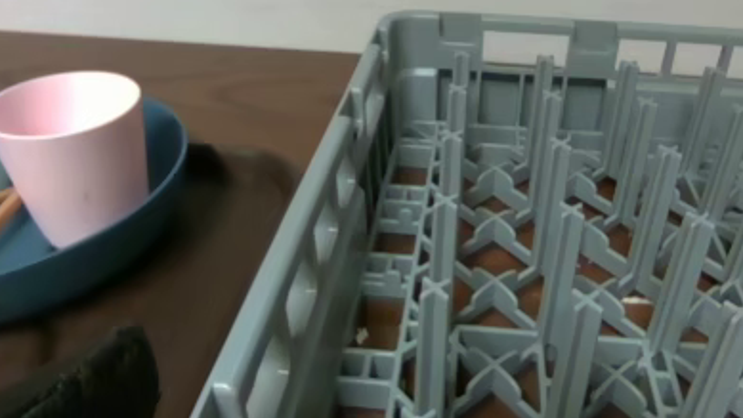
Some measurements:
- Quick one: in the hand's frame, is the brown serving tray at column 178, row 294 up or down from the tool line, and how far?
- 136 mm down
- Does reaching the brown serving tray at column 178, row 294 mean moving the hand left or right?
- left
